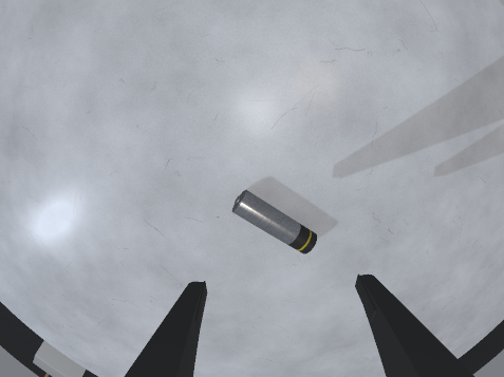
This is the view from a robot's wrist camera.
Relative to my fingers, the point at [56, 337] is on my left.
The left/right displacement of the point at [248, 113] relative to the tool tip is 1.5 cm left.
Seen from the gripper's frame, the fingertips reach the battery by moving 0.1 cm left, 0.8 cm up and 4.1 cm forward.
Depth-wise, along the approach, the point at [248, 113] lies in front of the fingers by 5.6 cm.
